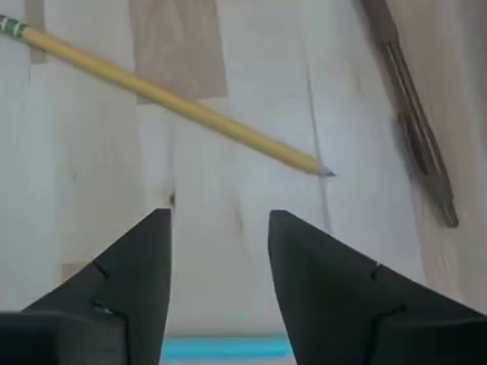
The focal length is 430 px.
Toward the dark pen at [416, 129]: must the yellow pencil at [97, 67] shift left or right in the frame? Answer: right
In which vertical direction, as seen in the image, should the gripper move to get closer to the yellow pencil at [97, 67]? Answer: up
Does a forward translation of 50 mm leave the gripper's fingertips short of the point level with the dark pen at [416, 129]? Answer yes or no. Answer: yes
